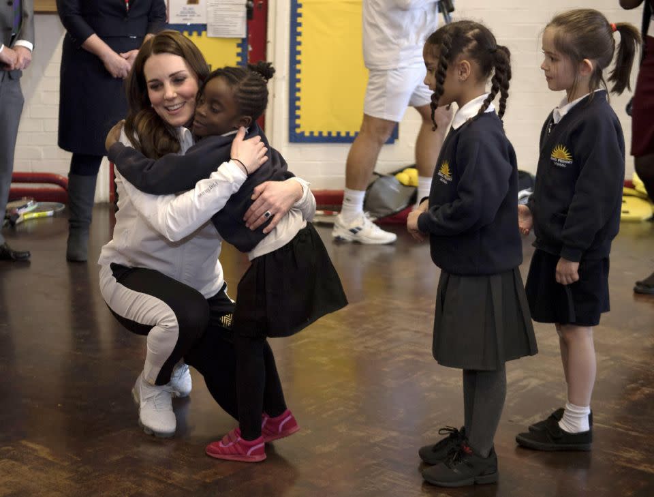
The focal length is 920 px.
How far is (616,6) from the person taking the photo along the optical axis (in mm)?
5914

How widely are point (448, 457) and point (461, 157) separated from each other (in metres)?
0.73

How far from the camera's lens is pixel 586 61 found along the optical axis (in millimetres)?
2314

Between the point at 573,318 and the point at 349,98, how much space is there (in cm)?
366

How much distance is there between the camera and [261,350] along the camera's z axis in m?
2.29

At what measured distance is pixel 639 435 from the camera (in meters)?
2.49

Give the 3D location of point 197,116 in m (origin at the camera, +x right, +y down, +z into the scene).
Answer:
(-0.32, -0.33, 2.29)

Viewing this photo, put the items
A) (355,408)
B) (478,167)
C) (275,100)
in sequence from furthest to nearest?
(275,100) → (355,408) → (478,167)

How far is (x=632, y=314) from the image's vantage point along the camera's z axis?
363 centimetres

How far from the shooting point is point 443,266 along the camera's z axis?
2205 millimetres

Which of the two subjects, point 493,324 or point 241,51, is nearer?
point 493,324

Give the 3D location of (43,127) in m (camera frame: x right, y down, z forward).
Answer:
(-1.79, -0.76, 5.81)

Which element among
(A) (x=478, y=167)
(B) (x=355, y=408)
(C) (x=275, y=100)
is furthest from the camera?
(C) (x=275, y=100)

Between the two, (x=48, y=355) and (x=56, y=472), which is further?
(x=48, y=355)

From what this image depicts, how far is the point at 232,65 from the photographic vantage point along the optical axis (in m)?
5.89

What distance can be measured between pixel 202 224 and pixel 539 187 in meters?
0.88

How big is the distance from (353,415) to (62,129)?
90.3 inches

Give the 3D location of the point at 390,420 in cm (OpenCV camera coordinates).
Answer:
(18, 48, 256)

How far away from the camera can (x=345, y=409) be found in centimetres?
264

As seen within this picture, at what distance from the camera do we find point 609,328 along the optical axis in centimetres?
344

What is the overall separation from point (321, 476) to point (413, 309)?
1.49m

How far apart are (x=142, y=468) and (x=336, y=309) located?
0.61 meters
